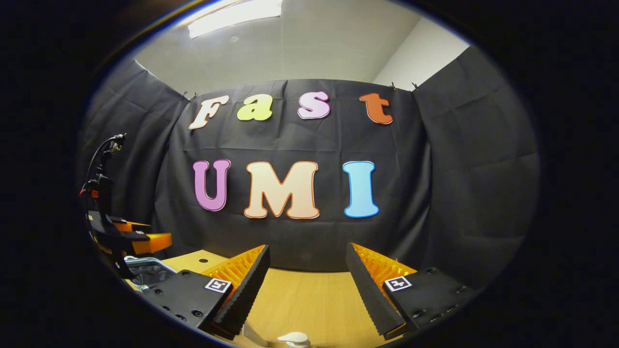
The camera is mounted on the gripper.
Along the viewing direction, how far away is the spot at (310,198), in inches? -> About 29.5 inches
Along the viewing direction, how far away is the spot at (197,183), in inches? -> About 28.8 inches
Along the viewing direction, how far away is the spot at (197,184), in inches? -> About 28.8 inches
Along the viewing direction, how far away is the spot at (367,164), in inches? -> About 31.2 inches
Along the viewing direction, how far away is the spot at (334,122), in inches? -> About 33.3 inches
Along the viewing direction, how far away is the spot at (305,106), in inches? -> About 34.8 inches
Has the spot at (395,157) got more than 20 inches of space between it and the camera? Reply YES or NO. -> YES
